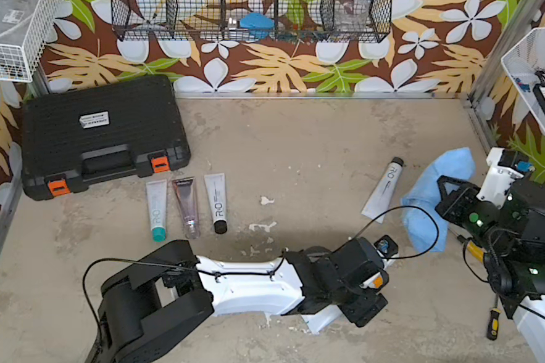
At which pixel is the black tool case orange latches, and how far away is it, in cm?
(77, 138), 105.9 cm
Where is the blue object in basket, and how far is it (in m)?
(258, 24), 0.964 m
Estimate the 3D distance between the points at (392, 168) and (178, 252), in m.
0.691
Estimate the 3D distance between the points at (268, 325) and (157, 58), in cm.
70.7
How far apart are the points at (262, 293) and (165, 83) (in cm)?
72.4
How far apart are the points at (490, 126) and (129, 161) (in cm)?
95.6
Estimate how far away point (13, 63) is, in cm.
79.7
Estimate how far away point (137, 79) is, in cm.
120.1
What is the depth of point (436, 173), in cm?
80.9
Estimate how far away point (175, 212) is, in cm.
99.6
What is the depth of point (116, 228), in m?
0.977
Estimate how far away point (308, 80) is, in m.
1.241
